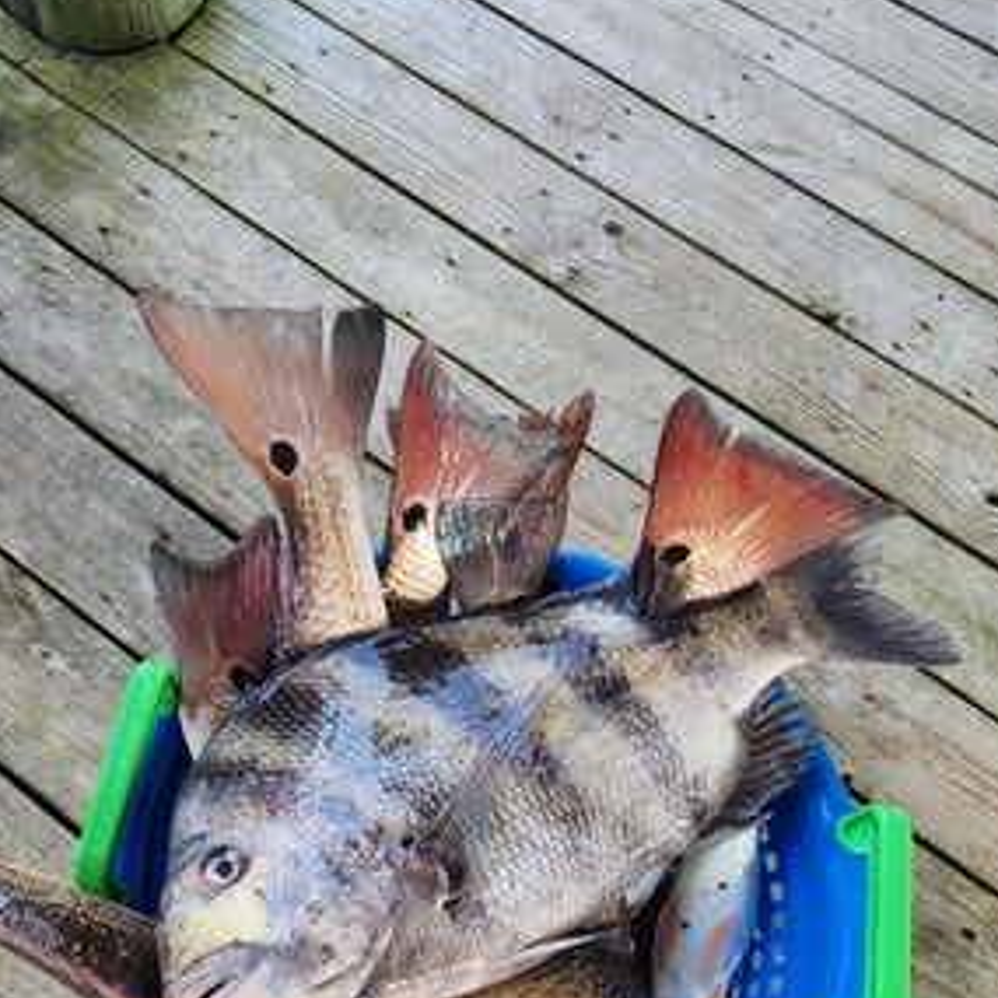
Query: I'd like to know the distance between the sheepshead fish at x=499, y=768 and the green basket handle at x=120, y=775. Answer in feet.
Result: 0.7
Query: When you look at this photo, can you tell me which of the two, the sheepshead fish at x=499, y=768 or point x=110, y=439, is positioned farther away from the camera that took it?
Result: point x=110, y=439
Query: Does point x=551, y=628 fall at a range of less than 2.6 ft from the camera?
Result: no
Query: How far is point x=110, y=439 from point x=957, y=982 (feet)?
Result: 2.4
Query: Who is nearer to the camera, the green basket handle at x=120, y=775 or point x=957, y=982?
Result: green basket handle at x=120, y=775
Query: is the camera less than 9 ft away from point x=695, y=621
Result: yes
Query: Tell me how far it is between point x=695, y=621 and point x=551, y=628. Answer in feet.
Result: 0.3
